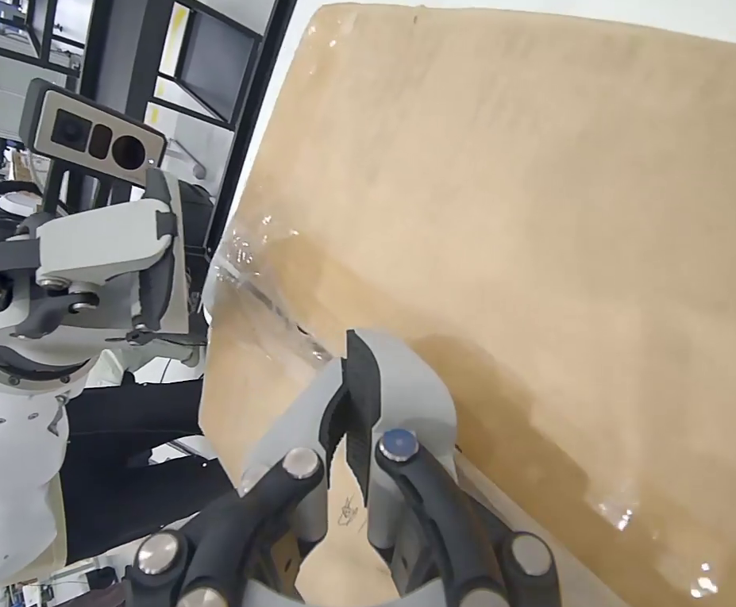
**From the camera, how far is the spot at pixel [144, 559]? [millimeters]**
About 66 mm.

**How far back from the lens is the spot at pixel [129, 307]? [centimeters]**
21.7 cm or so.

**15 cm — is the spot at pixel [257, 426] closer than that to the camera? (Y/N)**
N

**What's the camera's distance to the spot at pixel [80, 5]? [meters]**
I'd say 2.486 m.

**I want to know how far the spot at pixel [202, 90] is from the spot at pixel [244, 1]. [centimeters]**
Looks like 36.9 cm.

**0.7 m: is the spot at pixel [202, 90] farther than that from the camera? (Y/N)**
Y

